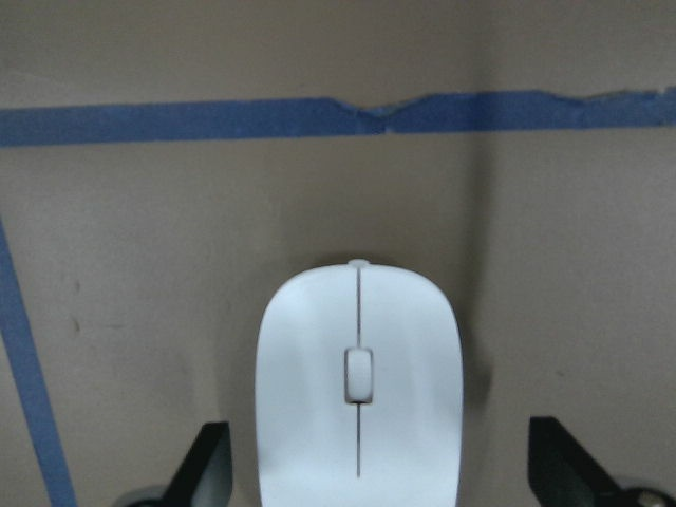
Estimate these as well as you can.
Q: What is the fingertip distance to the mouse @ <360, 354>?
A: The fingertips are 1.5 inches from the mouse @ <360, 354>.
